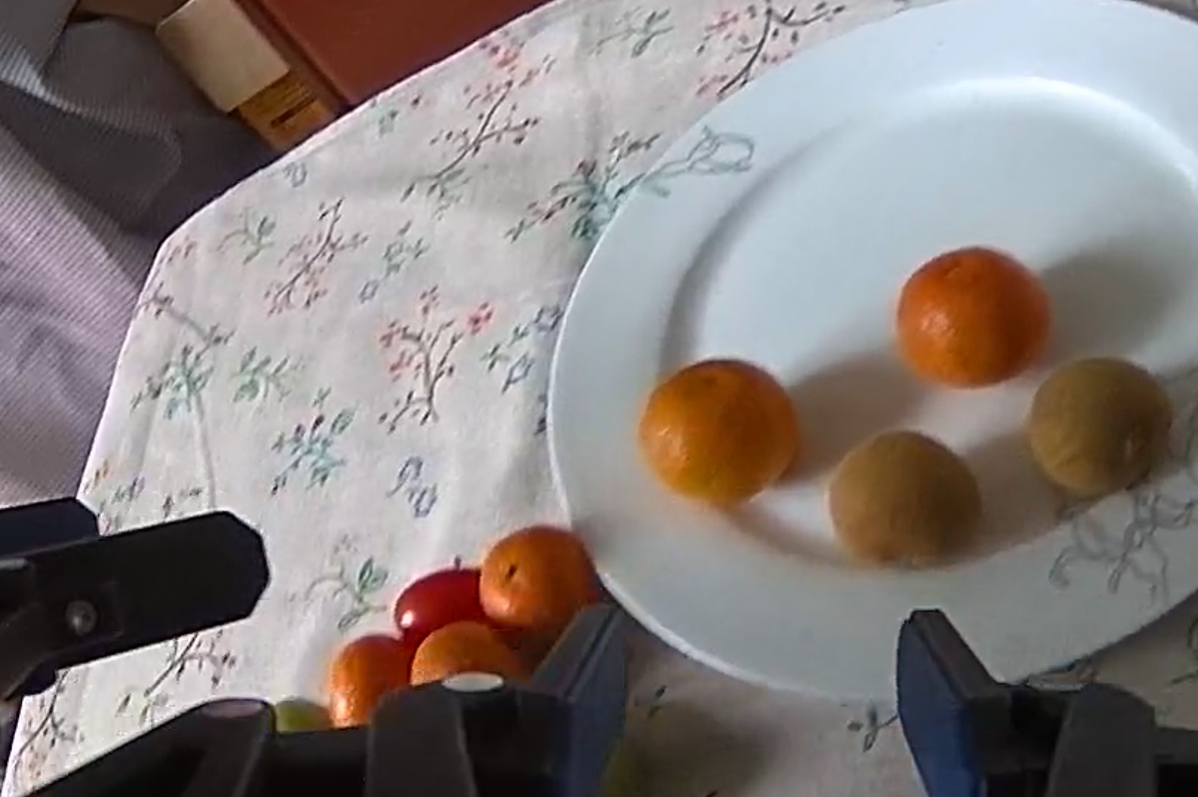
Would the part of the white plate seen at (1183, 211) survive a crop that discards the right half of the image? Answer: No.
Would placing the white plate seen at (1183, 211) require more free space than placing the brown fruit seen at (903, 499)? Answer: Yes.
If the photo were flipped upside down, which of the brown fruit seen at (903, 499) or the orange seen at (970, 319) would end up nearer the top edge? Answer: The brown fruit.
